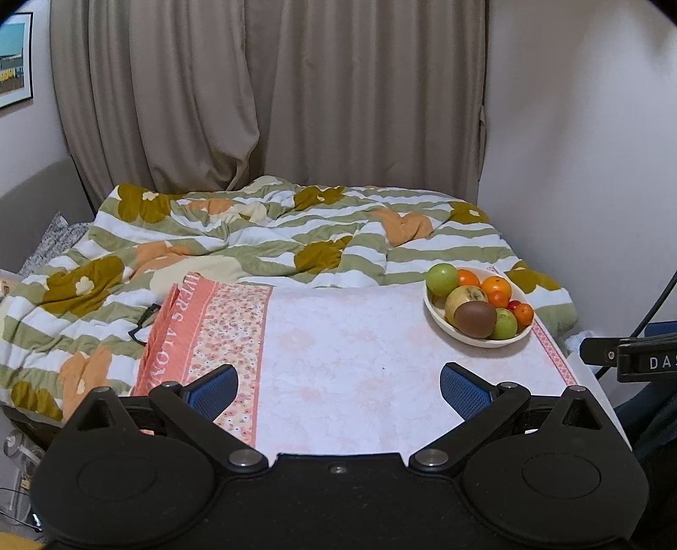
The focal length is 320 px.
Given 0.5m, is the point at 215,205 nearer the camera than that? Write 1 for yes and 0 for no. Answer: 0
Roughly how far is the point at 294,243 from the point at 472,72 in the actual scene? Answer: ~1.196m
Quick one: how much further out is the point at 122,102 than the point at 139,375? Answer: ~0.660m
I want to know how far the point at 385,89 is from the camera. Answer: ~1.243m
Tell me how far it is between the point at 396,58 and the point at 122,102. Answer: ~1.304m
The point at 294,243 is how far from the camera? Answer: ~1.003m
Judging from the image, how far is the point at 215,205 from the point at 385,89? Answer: ~0.936m
